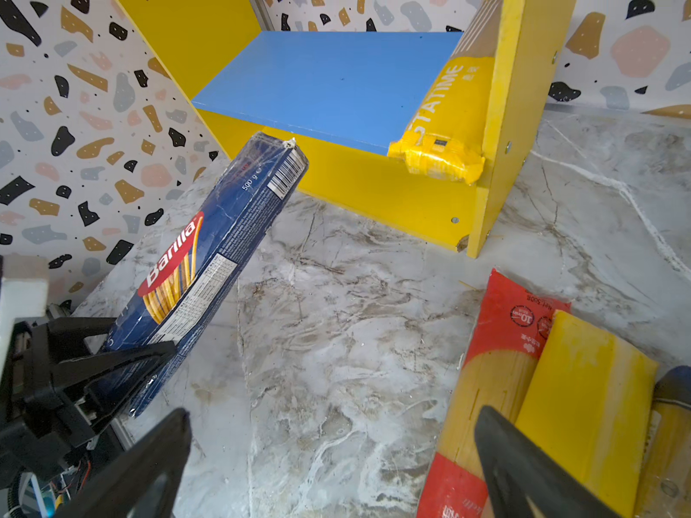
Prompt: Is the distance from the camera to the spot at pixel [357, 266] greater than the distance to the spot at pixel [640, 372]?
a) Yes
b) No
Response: a)

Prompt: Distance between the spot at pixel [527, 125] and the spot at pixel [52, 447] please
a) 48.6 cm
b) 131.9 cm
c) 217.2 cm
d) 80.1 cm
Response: a)

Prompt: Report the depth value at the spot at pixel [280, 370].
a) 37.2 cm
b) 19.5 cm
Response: a)

